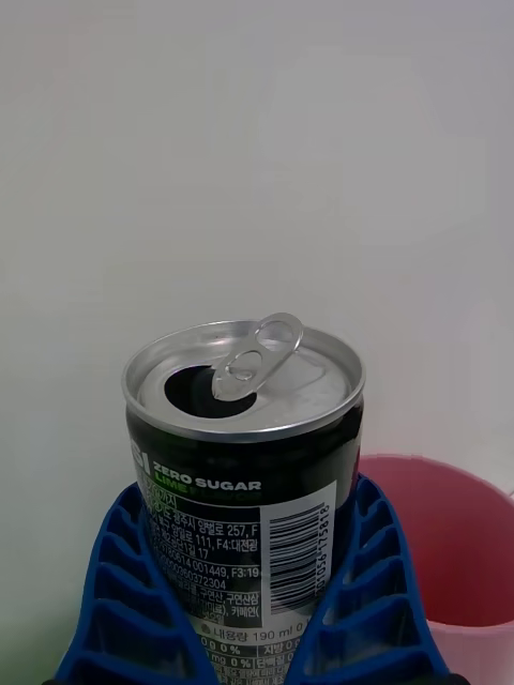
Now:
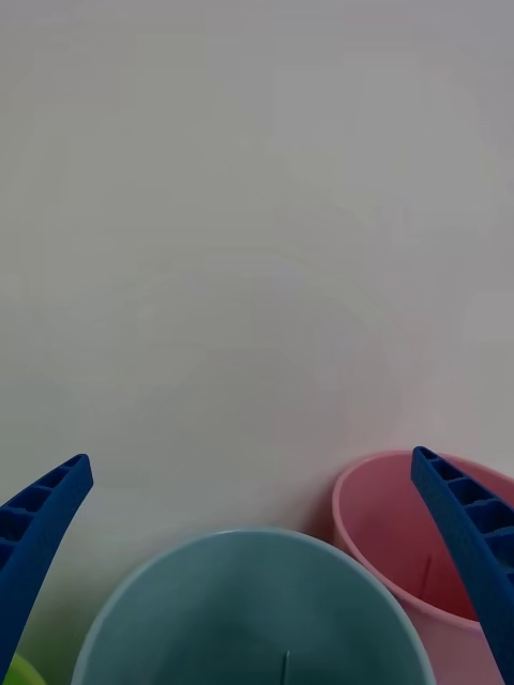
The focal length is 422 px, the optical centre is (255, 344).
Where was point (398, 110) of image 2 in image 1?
[350, 134]
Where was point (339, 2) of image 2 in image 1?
[287, 36]
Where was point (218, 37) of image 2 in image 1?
[169, 76]
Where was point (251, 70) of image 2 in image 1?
[203, 104]
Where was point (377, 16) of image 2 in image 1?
[324, 47]
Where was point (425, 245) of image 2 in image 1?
[383, 259]
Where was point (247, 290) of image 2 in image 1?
[211, 315]
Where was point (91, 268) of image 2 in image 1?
[53, 305]
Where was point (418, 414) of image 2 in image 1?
[384, 418]
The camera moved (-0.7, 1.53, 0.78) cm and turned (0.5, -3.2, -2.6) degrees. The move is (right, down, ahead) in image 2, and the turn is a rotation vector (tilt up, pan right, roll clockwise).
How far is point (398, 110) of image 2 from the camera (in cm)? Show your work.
Same point in image 1: (350, 134)
Lens distortion: small
With the camera's turn undone = (350, 134) rotated by (-0.5, 3.2, 2.6) degrees = (384, 141)
Disparity in y = 141 - 110 = 31 px
Pixels from centre = 141 - 344 = -203 px
Depth = (focal length * move down - pixels from centre * move ahead) / disparity = (422 * 1.53 - (-203) * 0.78) / 31 = (645.66 - (-158.34)) / 31 = 804 / 31 = 25.9 cm
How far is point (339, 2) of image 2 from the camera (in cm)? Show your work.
Same point in image 1: (287, 36)
Lens distortion: small
With the camera's turn undone = (287, 36) rotated by (-0.5, 3.2, 2.6) degrees = (324, 42)
Disparity in y = 42 - 2 = 40 px
Pixels from centre = 42 - 344 = -302 px
Depth = (focal length * move down - pixels from centre * move ahead) / disparity = (422 * 1.53 - (-302) * 0.78) / 40 = (645.66 - (-235.56)) / 40 = 881.22 / 40 = 22.0 cm
